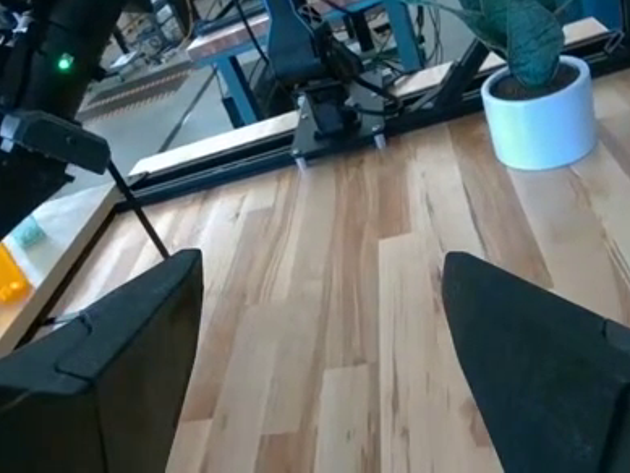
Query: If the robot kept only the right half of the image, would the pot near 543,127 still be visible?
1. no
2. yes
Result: 2.
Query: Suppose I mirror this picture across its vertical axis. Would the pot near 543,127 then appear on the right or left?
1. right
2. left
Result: 2.
